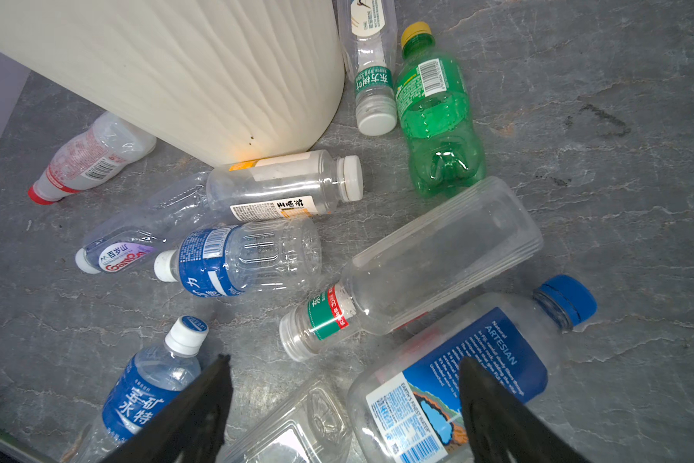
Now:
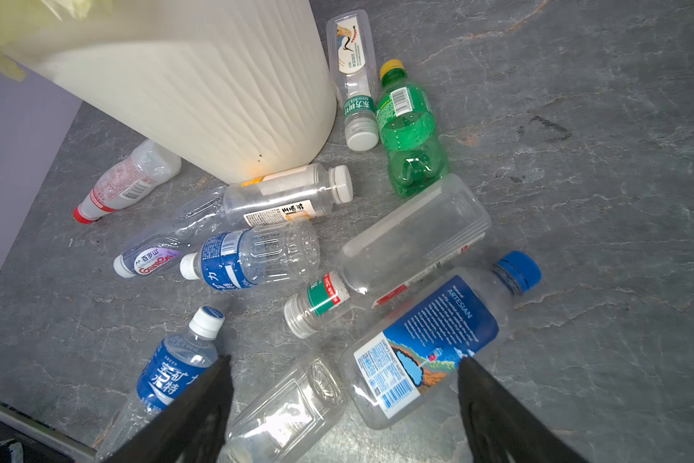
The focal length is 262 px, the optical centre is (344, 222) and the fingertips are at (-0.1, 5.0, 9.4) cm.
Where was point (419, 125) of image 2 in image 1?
[452, 109]
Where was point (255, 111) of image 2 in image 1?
[247, 83]
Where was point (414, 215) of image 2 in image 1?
[442, 224]
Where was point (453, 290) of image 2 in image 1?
[492, 327]
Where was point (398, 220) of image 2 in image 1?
[421, 228]
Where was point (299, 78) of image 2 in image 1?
[303, 40]
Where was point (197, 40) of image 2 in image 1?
out of view
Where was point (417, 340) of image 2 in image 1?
[447, 389]
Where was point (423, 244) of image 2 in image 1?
[451, 259]
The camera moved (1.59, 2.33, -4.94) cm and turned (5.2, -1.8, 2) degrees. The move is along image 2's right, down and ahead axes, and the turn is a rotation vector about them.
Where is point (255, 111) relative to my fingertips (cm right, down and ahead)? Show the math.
In image 1: (247, 83)
Lens distortion: small
With the camera's turn undone = (247, 83) rotated by (-5.2, 1.8, -2) degrees = (256, 117)
Disparity in y = 117 - 111 = 6 px, too small to triangulate
Depth by eye ≈ 24.9 cm
Right of the camera ≈ -8.4 cm
Down from the camera ≈ -9.9 cm
Offset = (right, down, depth) - fingertips = (-8.4, -9.9, 24.9) - (-0.1, 5.0, 9.4) = (-8.3, -14.9, 15.5) cm
Would the fingertips close on that exact spot? no
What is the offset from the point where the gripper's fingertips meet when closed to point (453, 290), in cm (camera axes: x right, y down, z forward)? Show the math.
In image 1: (492, 327)
Lens distortion: small
With the camera's turn undone = (492, 327) rotated by (-5.2, 1.8, -2) degrees = (514, 352)
Disparity in y = 352 - 290 = 62 px
Pixels from centre = 352 - 222 = 130 px
Depth = (focal length × move down - pixels from centre × move ahead) / disparity = (262 × 2.33 - 130 × (-4.94)) / 62 = (610.46 - (-642.2)) / 62 = 1252.66 / 62 = 20.2 cm
Right of the camera ≈ 8.4 cm
Down from the camera ≈ 4.9 cm
Offset = (right, down, depth) - fingertips = (8.4, 4.9, 20.2) - (-0.1, 5.0, 9.4) = (8.5, -0.1, 10.8) cm
Would the fingertips close on that exact spot? no
